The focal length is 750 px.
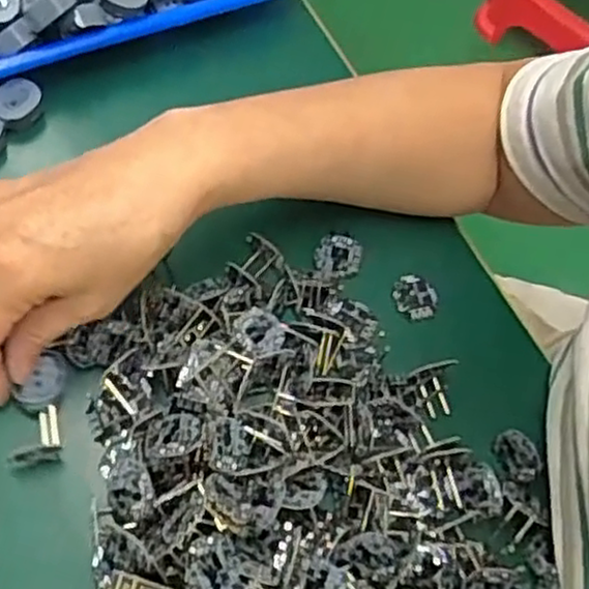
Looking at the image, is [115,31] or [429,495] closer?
[429,495]

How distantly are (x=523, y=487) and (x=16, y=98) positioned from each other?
32.8cm

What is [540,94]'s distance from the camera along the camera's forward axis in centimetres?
36.3

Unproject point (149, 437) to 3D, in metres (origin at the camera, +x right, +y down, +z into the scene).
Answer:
(-0.064, 0.060, 0.329)

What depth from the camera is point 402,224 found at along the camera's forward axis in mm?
422

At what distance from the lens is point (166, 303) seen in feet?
1.20

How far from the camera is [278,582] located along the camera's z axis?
0.32m

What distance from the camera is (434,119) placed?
38.1cm

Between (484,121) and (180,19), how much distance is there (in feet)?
0.62

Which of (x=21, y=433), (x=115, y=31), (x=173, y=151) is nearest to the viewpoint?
(x=173, y=151)

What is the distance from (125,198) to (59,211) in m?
0.03

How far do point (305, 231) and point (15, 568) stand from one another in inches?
8.40

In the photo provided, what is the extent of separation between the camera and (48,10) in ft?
1.28

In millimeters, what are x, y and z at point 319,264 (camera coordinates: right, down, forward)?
(12, -18, 404)

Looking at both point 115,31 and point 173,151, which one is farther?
point 115,31

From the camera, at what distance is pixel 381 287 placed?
408 mm

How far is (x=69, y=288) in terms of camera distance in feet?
1.00

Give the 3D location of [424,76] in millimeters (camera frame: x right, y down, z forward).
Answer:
(68, -116, 392)

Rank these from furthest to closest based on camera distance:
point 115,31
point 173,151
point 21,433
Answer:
point 115,31, point 21,433, point 173,151

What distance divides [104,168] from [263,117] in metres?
0.08

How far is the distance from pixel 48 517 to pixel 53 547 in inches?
0.49

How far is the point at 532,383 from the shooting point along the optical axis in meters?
0.40
